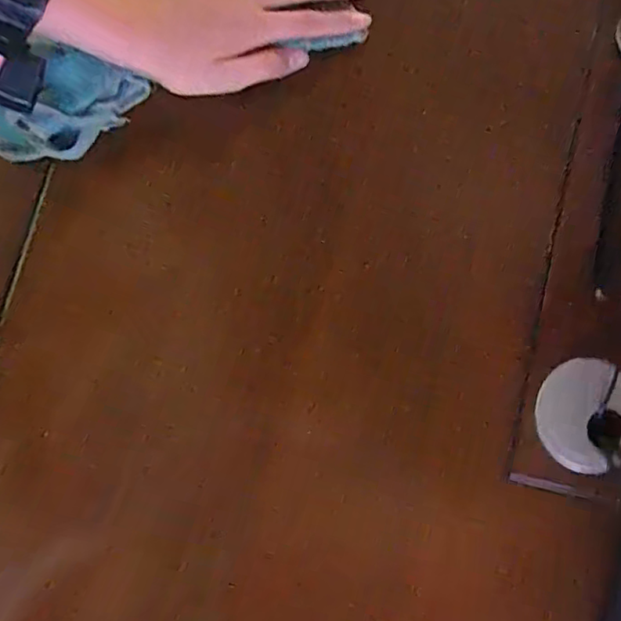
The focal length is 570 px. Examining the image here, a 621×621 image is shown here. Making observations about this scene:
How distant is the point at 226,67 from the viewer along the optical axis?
1.290ft

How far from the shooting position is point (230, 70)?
39.4 cm

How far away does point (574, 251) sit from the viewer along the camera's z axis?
0.452 m

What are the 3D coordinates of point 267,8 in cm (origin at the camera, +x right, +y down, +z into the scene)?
(-2.7, -20.5, 38.7)

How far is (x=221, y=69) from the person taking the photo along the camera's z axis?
0.394m

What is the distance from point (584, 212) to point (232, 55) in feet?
0.965

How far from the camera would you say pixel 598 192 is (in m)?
0.424

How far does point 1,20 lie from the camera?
0.365 metres

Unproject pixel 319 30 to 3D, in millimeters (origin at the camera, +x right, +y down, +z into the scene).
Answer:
(8, -196, 394)

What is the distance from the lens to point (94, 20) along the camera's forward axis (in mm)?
387

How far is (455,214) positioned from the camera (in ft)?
1.487

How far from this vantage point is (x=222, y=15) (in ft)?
1.269

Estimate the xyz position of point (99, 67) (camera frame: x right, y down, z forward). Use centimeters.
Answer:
(-13.8, -16.6, 41.4)
